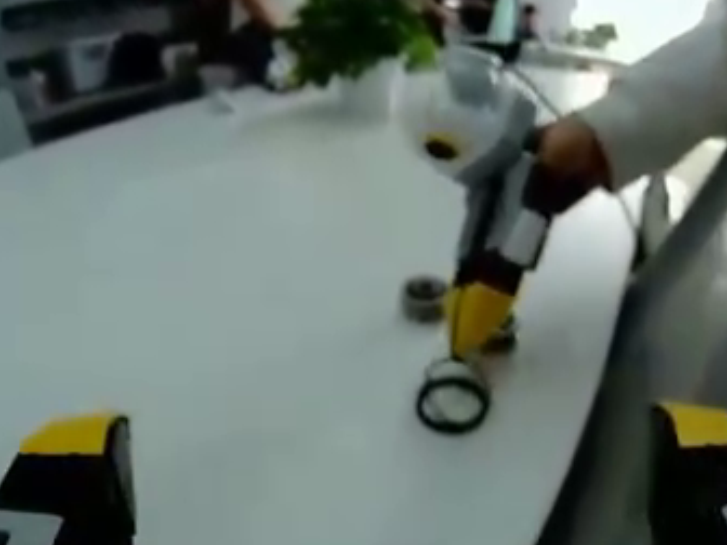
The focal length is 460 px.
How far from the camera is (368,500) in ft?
0.76

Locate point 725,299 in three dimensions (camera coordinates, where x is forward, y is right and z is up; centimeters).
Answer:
(23.9, 24.1, -2.9)

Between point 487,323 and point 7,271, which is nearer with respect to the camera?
point 487,323

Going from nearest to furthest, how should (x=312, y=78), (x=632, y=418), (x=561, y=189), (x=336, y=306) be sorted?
1. (x=632, y=418)
2. (x=561, y=189)
3. (x=336, y=306)
4. (x=312, y=78)

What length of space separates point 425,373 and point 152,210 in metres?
0.43

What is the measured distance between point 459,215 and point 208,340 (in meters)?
0.32

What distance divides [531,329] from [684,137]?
0.20 m

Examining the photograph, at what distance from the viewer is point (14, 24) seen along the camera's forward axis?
5.357 ft

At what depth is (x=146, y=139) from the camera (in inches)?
34.61

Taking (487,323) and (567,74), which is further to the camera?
(567,74)

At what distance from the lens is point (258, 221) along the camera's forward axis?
1.725ft

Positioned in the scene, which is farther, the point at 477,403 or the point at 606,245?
the point at 606,245

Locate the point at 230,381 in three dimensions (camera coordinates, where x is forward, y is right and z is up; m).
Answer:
(0.308, -0.093, -0.078)

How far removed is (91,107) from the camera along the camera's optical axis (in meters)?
1.97

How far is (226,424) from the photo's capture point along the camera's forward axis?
0.28 m

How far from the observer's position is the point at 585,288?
15.28 inches

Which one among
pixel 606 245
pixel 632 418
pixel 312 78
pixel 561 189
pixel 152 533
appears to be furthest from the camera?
pixel 312 78

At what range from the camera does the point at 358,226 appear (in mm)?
511

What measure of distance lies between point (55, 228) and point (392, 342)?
0.48 m

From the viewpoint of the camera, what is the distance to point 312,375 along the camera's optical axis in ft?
1.03

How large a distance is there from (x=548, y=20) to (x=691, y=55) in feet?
17.60

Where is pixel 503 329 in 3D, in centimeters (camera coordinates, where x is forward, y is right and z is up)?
(32.1, 10.0, -4.3)

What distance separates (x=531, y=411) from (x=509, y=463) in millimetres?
46
